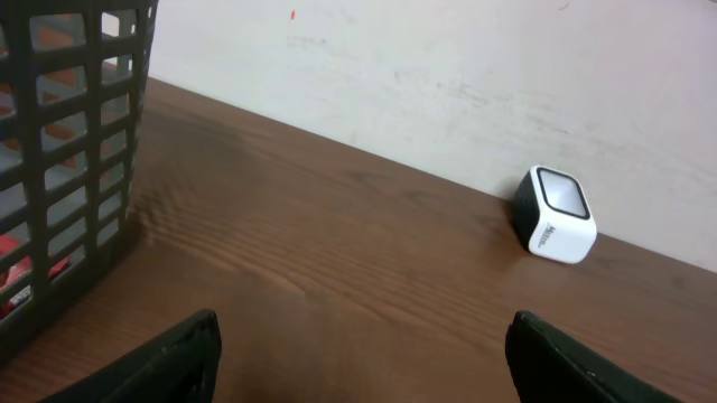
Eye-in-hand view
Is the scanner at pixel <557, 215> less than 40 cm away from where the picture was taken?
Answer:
no
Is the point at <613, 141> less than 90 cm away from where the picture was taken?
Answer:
yes
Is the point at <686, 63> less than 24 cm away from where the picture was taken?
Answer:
no
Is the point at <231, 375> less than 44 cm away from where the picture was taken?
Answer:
yes
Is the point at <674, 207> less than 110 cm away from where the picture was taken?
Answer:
yes
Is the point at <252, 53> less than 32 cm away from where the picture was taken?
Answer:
no
